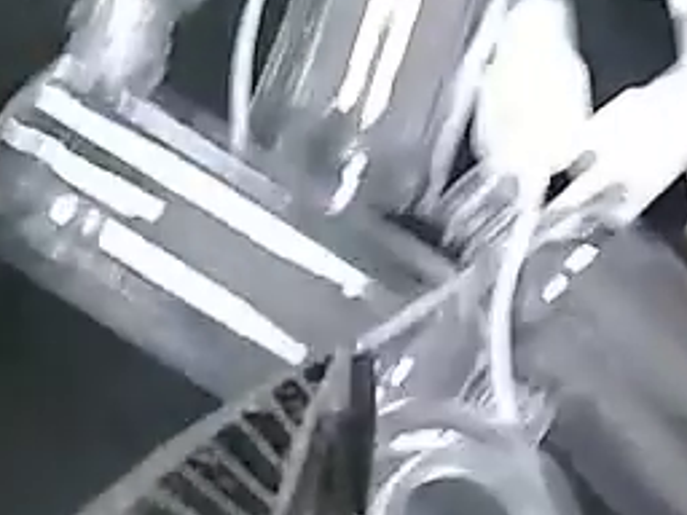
Tell me how far it is between the surface at (411,197) and the surface at (607,382). (Unit: inches) Don't use digits. -> Two inches.
Depth of the surface at (618,387) from the viewer in inches? Don't use digits. -> Nine inches.
Work out how far the surface at (127,443) is from the camera's viewpoint. (Unit: inches) Don't use digits. -> Nine inches.
What depth does the camera see the surface at (607,382) at in inches? Don't use digits. -> Nine inches.
How far away from the viewer does the surface at (267,135) sit in inches? Don't use digits. -> Nine inches.
Find the real distance, not the image one, between the surface at (127,443) and the surface at (468,312). (Unit: inches) Don't use digits. -> Three inches.
Depth of the surface at (411,197) from the viewer in inches? Don't use digits. -> Ten inches.
